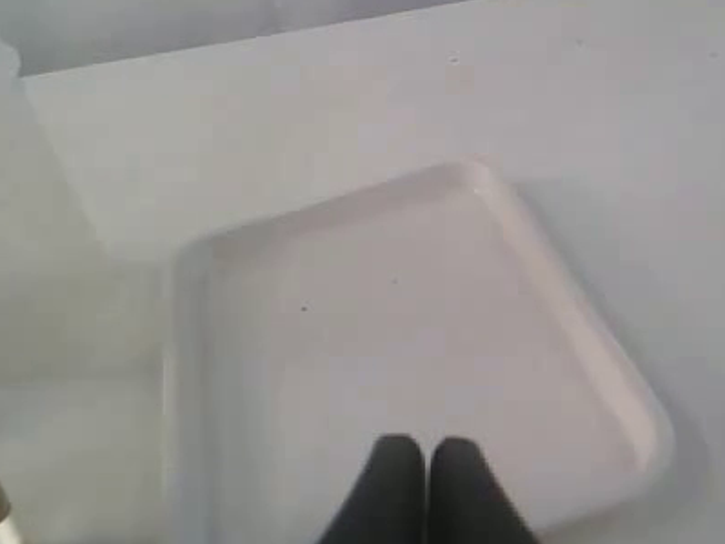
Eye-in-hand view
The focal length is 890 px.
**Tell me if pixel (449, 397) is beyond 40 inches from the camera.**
No.

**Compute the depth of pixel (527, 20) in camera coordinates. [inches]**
25.1 inches.

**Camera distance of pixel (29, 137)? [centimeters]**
39.0 centimeters.

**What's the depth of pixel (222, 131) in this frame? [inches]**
23.3 inches.

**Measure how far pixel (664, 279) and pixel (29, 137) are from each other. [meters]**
0.284 meters.

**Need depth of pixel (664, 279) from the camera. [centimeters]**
40.3 centimeters.

